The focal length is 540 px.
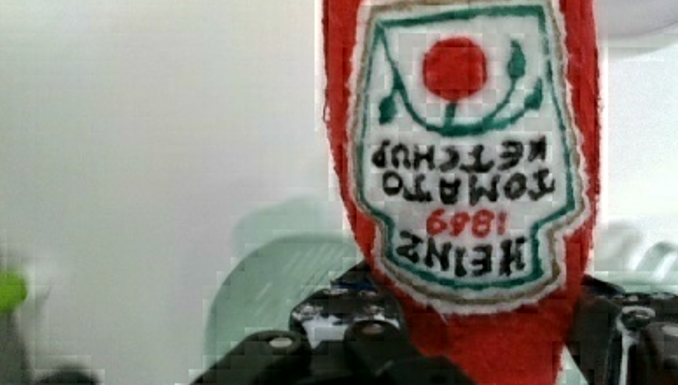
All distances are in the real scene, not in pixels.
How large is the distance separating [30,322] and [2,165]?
124mm

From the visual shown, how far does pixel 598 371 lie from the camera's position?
0.422 ft

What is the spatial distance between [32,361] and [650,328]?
0.456 m

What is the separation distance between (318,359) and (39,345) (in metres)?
0.406

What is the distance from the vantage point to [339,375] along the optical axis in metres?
0.104

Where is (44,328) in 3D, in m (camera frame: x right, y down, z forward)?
(-0.229, 0.105, 0.432)

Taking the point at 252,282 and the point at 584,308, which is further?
the point at 252,282

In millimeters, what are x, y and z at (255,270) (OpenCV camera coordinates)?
(-66, 62, 432)

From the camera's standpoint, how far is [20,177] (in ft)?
1.375

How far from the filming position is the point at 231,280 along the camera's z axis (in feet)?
1.415

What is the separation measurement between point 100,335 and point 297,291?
6.19 inches

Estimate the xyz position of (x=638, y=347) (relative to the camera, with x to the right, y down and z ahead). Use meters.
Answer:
(0.063, 0.032, 0.112)

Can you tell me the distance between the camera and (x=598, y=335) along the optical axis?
129 mm

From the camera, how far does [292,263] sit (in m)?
0.433

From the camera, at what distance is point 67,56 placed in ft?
1.373

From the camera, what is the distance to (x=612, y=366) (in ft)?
0.398

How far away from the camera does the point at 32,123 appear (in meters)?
0.417

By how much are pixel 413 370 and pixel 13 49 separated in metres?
0.442

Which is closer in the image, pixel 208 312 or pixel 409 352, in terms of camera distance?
pixel 409 352

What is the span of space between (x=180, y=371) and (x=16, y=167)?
0.661 ft

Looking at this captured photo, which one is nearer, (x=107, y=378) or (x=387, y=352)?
(x=387, y=352)
